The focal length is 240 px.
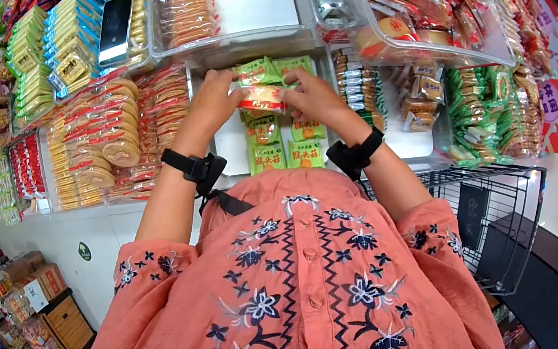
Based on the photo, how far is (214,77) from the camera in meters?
0.377

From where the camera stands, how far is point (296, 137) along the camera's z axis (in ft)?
1.677

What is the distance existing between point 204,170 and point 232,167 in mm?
191

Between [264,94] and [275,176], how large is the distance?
16.7 cm

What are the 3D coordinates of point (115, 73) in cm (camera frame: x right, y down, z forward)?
(-29.7, -19.9, 33.4)

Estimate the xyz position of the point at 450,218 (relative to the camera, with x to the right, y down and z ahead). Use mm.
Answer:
(257, 57, 275)

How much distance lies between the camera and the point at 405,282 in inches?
6.21

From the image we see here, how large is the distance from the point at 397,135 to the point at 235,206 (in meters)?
0.440

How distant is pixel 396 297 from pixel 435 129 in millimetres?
595

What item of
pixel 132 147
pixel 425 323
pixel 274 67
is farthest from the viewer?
pixel 274 67

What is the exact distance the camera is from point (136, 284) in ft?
0.705

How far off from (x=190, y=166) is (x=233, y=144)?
0.230m

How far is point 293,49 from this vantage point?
494 millimetres

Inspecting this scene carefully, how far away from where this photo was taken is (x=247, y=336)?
13.2 centimetres

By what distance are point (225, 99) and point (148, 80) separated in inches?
9.26

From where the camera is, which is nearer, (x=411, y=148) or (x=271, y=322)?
(x=271, y=322)

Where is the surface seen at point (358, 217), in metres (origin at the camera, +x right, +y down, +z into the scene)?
(0.095, 0.048, 0.263)

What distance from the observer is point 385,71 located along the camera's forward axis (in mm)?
514

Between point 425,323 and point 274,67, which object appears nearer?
point 425,323

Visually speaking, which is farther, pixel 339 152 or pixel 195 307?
pixel 339 152

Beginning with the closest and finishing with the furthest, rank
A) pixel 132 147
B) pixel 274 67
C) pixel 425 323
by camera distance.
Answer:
pixel 425 323 → pixel 132 147 → pixel 274 67

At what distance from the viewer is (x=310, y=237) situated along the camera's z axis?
8.27 inches

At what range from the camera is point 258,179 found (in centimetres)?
35.9
